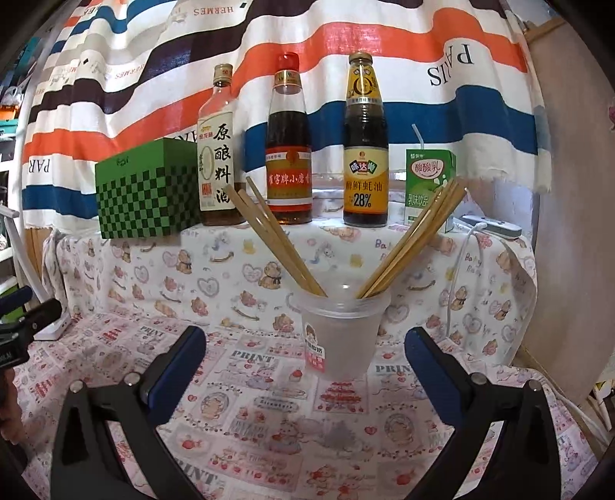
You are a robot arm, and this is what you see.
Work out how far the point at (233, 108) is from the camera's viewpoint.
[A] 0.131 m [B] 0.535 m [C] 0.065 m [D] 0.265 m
[D] 0.265 m
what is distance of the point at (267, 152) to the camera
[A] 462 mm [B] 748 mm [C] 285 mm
[C] 285 mm
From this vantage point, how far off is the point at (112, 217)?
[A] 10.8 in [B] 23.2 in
[A] 10.8 in
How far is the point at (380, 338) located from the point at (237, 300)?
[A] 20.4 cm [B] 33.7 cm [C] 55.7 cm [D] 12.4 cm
[A] 20.4 cm
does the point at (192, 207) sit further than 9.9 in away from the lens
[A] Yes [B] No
[A] Yes
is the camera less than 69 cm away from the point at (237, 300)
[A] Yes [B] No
[A] Yes
